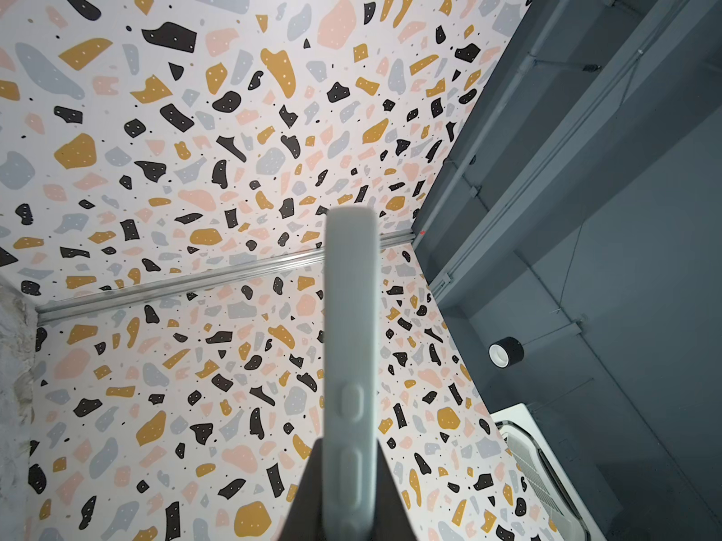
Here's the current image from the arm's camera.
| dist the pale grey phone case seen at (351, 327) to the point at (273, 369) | 705 millimetres |
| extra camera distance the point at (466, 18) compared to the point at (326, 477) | 479 millimetres |
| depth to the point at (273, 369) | 701 millimetres |
